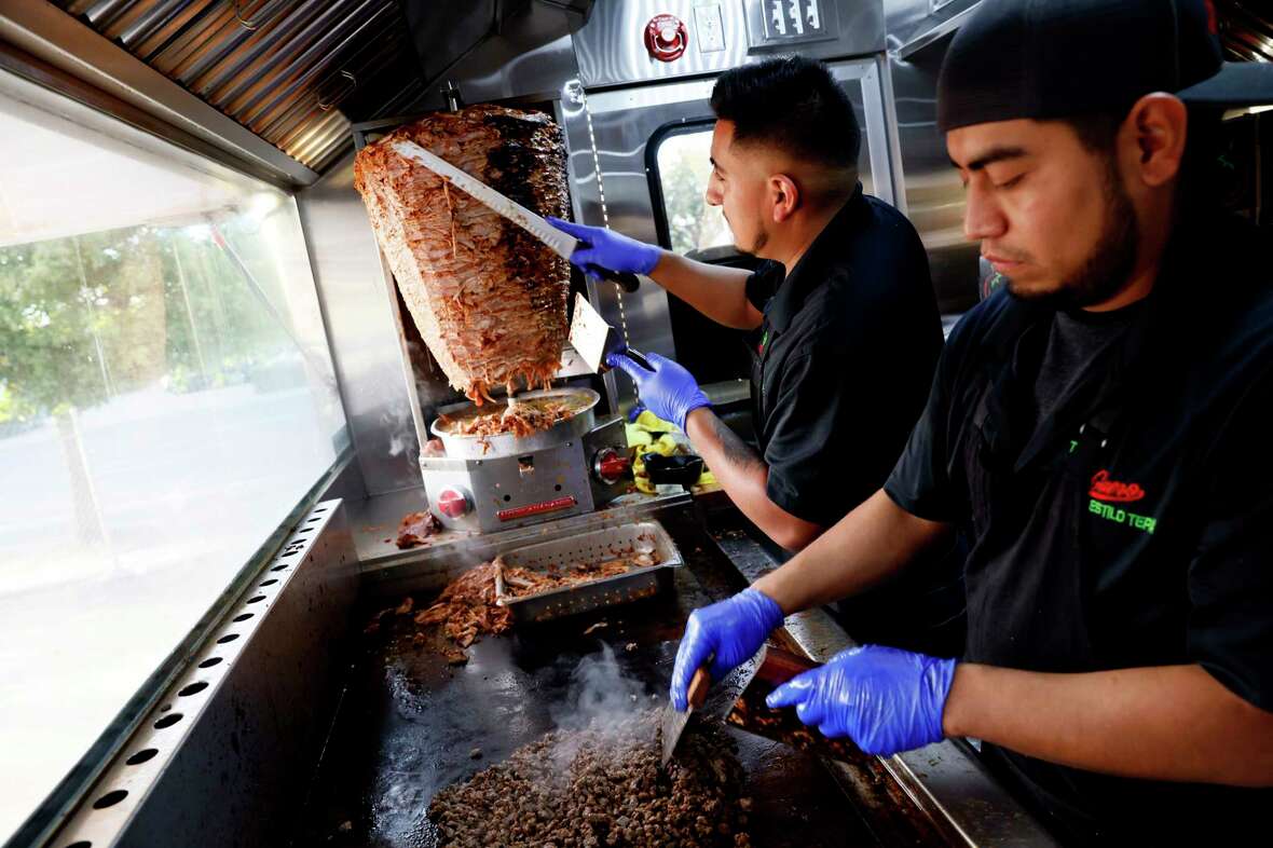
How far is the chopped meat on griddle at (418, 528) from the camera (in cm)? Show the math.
Opposite edges: (397, 530), (441, 530)
Real span ≈ 17.0 cm
Apparent span = 441 - 397 = 44 px
Focal length ≈ 760 px
Distance from the camera = focal length × real span / apparent span = 760 × 17.0 / 44 = 293.6 cm
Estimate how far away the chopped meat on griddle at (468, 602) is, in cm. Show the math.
Opposite edges: (411, 638), (499, 593)
Real span ≈ 32.8 cm
Apparent span = √((499 - 411)² + (638 - 593)²) = 99 px
Distance from the camera = focal length × real span / apparent span = 760 × 32.8 / 99 = 251.8 cm
